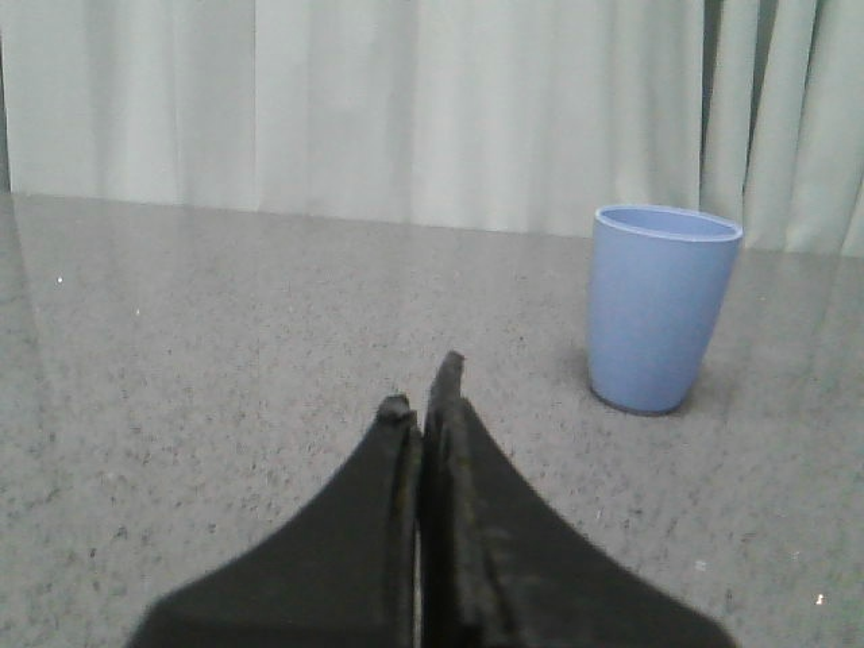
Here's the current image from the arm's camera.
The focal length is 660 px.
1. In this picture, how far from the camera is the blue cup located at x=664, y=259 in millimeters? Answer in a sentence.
I'd estimate 340mm.
